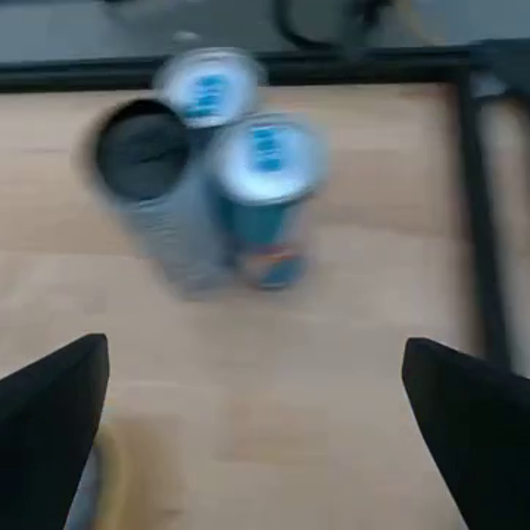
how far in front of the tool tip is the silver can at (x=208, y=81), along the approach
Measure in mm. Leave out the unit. 176
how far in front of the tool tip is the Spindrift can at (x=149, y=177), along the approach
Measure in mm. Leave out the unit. 124
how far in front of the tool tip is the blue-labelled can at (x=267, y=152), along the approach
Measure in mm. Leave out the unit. 145
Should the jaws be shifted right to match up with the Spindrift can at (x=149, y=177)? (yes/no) No
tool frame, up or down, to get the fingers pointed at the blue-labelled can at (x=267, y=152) up
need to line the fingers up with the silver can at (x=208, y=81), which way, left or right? left
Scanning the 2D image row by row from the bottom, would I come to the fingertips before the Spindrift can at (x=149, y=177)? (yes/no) Yes
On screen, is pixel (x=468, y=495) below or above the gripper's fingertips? Below
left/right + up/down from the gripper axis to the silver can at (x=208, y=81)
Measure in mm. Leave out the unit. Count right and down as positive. (-12, -59)
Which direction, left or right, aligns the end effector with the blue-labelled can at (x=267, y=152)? right
